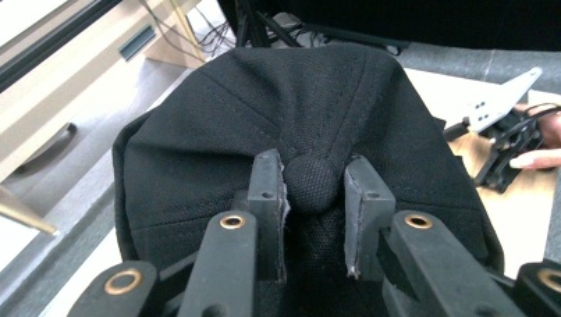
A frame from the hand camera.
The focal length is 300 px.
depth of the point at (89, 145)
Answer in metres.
1.645 metres
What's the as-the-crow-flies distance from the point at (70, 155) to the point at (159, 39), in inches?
32.3 inches
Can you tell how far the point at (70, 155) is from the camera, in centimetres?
163.6 centimetres
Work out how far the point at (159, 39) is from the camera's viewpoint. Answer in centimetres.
175.1 centimetres
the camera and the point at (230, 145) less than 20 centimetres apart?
yes
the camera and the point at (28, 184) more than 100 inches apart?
no
